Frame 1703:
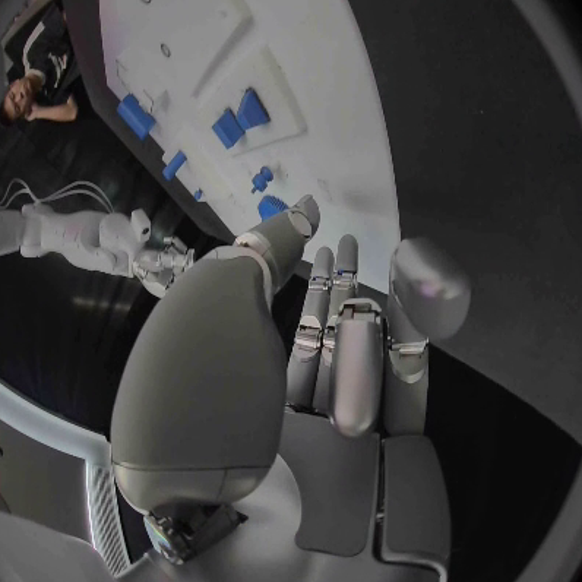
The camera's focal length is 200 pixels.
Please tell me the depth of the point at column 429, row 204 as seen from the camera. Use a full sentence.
The camera is separated from the point at column 429, row 204 by 11.4 cm.
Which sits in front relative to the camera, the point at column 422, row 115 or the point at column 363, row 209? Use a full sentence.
In the comparison between the point at column 422, row 115 and the point at column 363, row 209, the closer to the camera is the point at column 422, row 115.
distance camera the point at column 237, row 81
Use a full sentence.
From where the picture was taken, the point at column 237, row 81 is about 10.8 cm away.
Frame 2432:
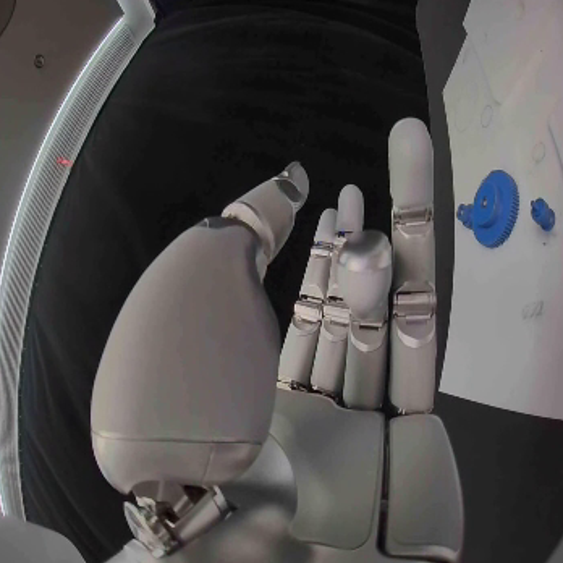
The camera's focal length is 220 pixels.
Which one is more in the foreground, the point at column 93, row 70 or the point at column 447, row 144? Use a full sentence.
Between the point at column 93, row 70 and the point at column 447, row 144, the lens is nearest to the point at column 447, row 144.
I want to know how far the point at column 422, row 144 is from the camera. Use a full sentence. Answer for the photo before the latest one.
The point at column 422, row 144 is at a depth of 8.8 cm.
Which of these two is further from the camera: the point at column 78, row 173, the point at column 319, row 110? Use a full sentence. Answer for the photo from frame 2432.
Of the two, the point at column 78, row 173 and the point at column 319, row 110, the farther is the point at column 78, row 173.
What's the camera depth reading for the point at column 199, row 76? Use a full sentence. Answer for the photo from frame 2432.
In camera coordinates, the point at column 199, row 76 has a depth of 70.8 cm.
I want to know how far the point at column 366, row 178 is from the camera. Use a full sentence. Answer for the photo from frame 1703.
The point at column 366, row 178 has a depth from the camera of 12.8 cm.
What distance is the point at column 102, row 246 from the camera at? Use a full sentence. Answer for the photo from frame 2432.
Along the camera's viewing axis, the point at column 102, row 246 is 66.4 cm out.
